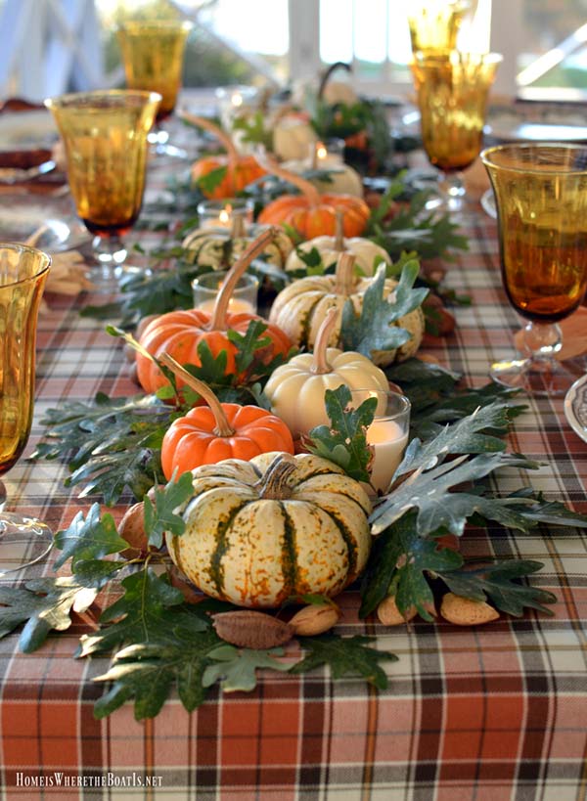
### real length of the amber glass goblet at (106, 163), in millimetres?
167 mm.

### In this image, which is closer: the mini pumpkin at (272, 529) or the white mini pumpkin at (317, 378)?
The mini pumpkin.

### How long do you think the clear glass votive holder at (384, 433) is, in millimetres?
65 mm.

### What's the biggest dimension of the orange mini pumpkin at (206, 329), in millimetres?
142 mm.

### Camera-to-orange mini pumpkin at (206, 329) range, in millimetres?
1174 mm.

